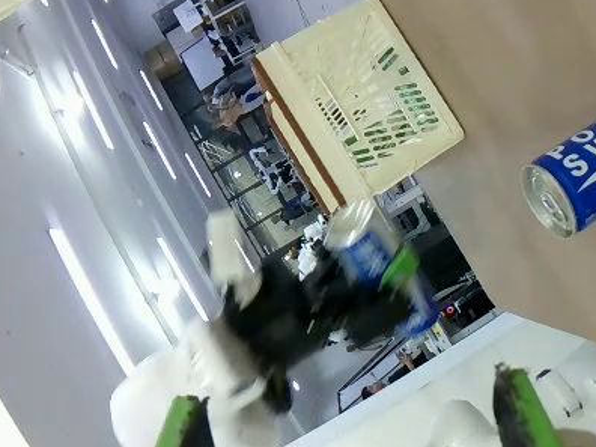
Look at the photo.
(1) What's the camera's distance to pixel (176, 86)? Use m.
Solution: 6.01 m
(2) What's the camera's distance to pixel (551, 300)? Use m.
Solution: 0.74 m
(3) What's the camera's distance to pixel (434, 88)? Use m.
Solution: 0.73 m
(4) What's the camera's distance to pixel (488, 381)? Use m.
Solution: 1.87 m
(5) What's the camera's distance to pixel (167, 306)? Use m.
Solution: 4.81 m
